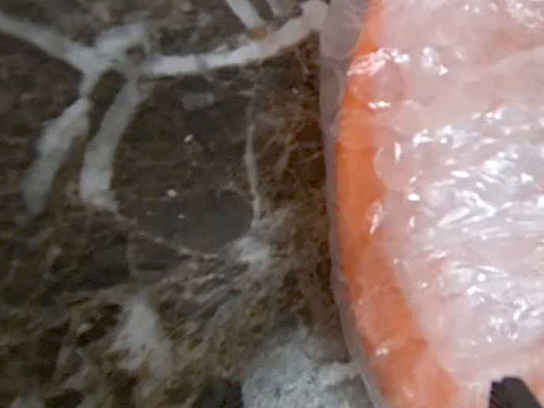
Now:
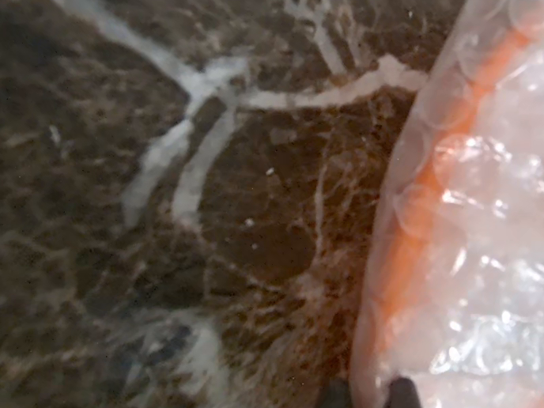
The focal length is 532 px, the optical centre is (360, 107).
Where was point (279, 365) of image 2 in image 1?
[227, 331]
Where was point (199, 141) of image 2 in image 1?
[100, 117]
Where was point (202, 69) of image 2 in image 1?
[92, 43]
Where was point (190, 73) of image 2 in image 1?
[79, 49]
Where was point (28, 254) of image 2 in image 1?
out of view
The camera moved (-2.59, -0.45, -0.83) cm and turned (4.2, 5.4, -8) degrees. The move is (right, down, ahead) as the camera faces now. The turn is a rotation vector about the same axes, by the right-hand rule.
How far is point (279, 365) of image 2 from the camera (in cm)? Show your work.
In image 1: (227, 331)
Lens distortion: small, but non-square pixels can throw off triangulation
Depth by eye ≈ 10.9 cm
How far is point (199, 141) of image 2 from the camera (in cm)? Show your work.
In image 1: (100, 117)
Lens distortion: small
Corrected for the turn = (100, 117) rotated by (-4.2, -5.4, 8) degrees = (33, 116)
Disparity in x = 33 - 199 = -166 px
Pixels from centre = 33 - 360 = -327 px
Depth = (focal length × move right - pixels from centre × move ahead) / disparity = (532 × (-2.59) - (-327) × (-0.83)) / (-166) = (-1377.88 - 271.41) / (-166) = -1649.29 / (-166) = 9.9 cm
